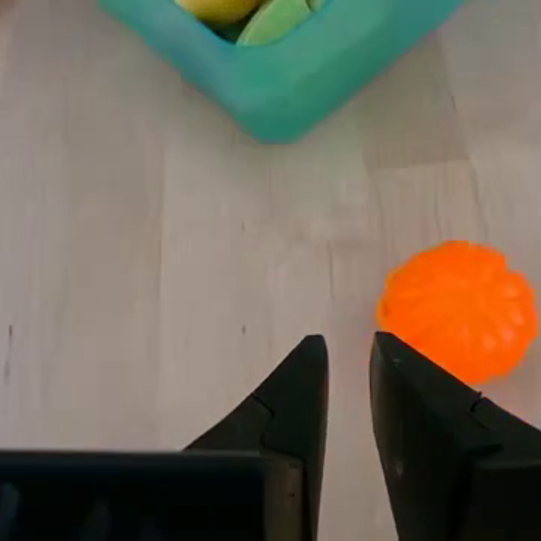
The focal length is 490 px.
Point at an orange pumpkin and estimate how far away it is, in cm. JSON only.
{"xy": [457, 305], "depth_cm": 16.1}
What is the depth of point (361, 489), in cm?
15.7
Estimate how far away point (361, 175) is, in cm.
22.1
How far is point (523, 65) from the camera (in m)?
0.239
